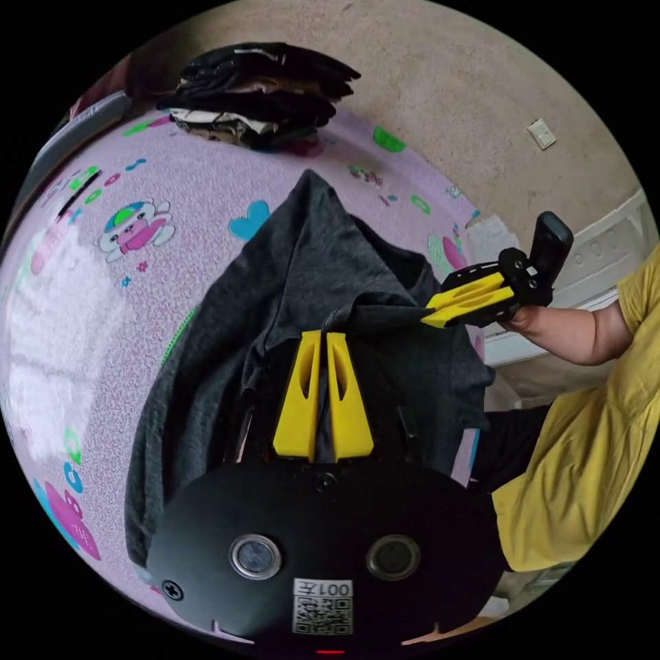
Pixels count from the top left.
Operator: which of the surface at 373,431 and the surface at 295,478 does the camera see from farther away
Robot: The surface at 373,431.
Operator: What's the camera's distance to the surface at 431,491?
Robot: 1.7 inches.
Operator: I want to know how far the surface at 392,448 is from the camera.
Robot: 2.4 inches.
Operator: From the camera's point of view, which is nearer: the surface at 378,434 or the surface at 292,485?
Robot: The surface at 292,485.
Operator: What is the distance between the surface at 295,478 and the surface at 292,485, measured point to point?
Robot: 0.1 inches.
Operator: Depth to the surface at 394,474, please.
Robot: 1.9 inches.
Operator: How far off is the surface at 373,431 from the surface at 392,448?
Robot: 0.4 inches.
